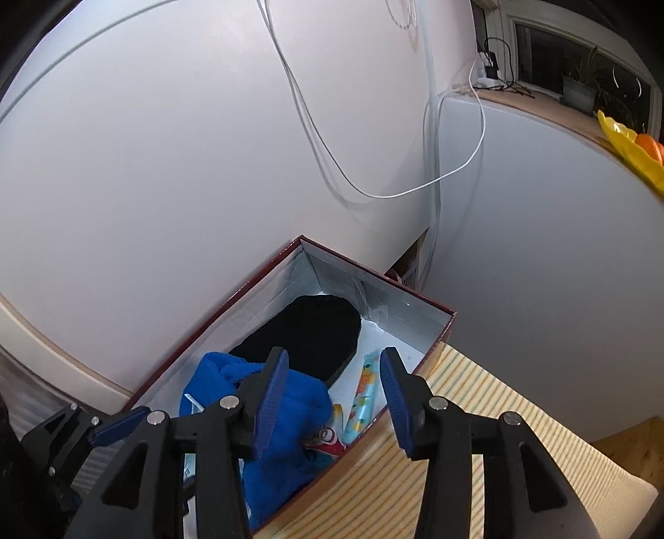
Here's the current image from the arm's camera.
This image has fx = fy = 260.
What distance is the spot at pixel (531, 346) from the camera at? Answer in a sentence. -> In camera coordinates, the spot at pixel (531, 346) has a depth of 51.4 cm.
Any idea how far the spot at pixel (391, 475) is from the spot at pixel (531, 346)? Answer in a sentence. -> The vector from the spot at pixel (391, 475) to the spot at pixel (531, 346) has a length of 56.5 cm.
Please determine whether the spot at pixel (170, 370) is closer to the camera than the spot at pixel (515, 339). -> Yes
The spot at pixel (359, 362) or the spot at pixel (489, 311): which one is farther away from the camera? Answer in a sentence. -> Ranking the spot at pixel (359, 362) and the spot at pixel (489, 311) by depth, the farther comes out as the spot at pixel (489, 311).
The spot at pixel (391, 475) and the spot at pixel (347, 137): which is further from the camera? Answer in a sentence. -> Between the spot at pixel (347, 137) and the spot at pixel (391, 475), the one that lies farther from the camera is the spot at pixel (347, 137).
